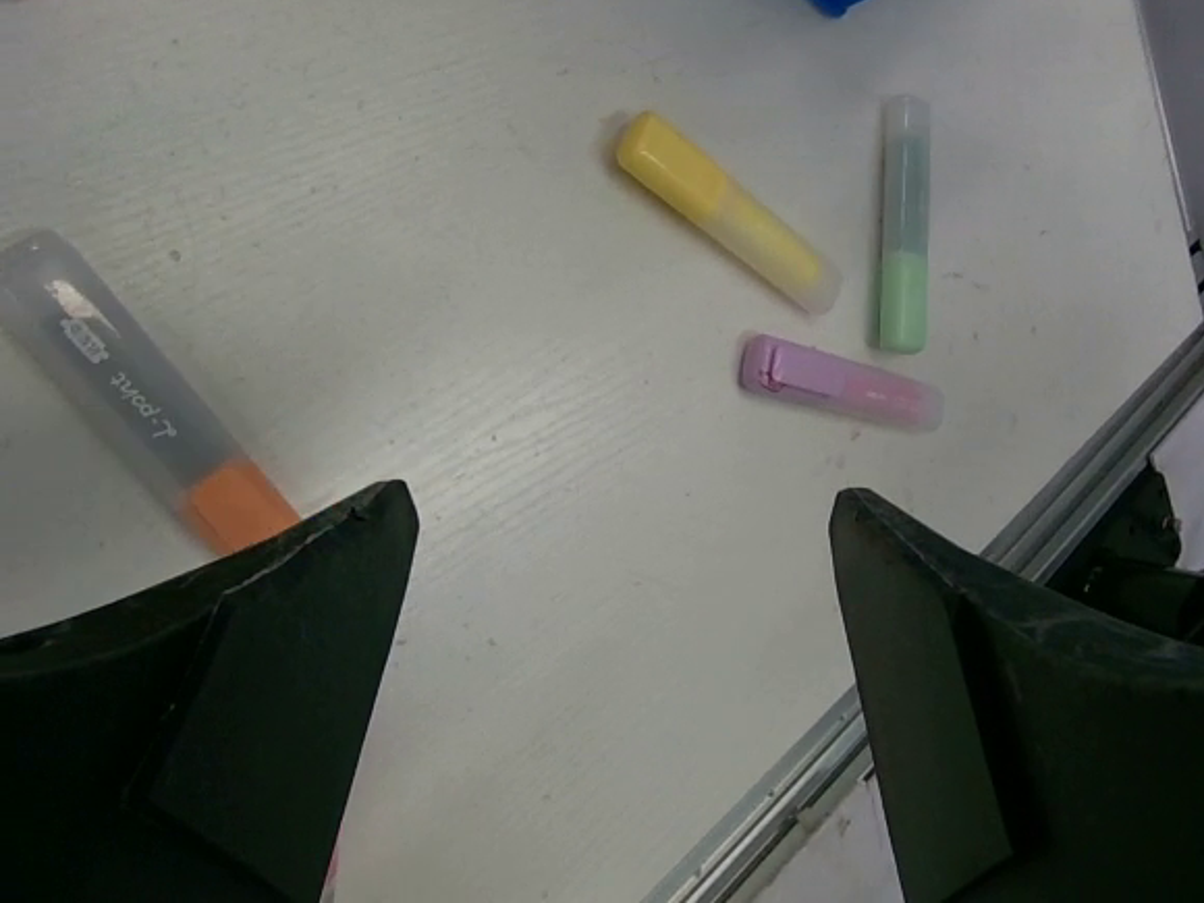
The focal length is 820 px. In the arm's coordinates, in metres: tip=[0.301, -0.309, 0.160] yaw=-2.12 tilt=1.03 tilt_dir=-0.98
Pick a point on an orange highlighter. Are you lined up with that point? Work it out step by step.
Orange highlighter: pixel (57, 306)
Spot straight below the gripper: (390, 468)
Gap right in the image ≈ -0.088 m
Gap up in the image ≈ 0.045 m
Image right, in the arm's axes = (cos(yaw), sin(yaw)) = (cos(-2.12), sin(-2.12)) = (-0.522, -0.853)
Image up, in the arm's axes = (-sin(yaw), cos(yaw)) = (0.853, -0.522)
Move = gap right × image right + gap up × image up = -0.088 × (-0.522, -0.853) + 0.045 × (0.853, -0.522) = (0.084, 0.052) m
Goal = tip + move = (0.301, -0.309) + (0.084, 0.052) = (0.385, -0.257) m
Length of the move = √(0.084² + 0.052²) = 0.099 m
Lined up (within 0.02 m)? 0.099 ≥ 0.02, so no
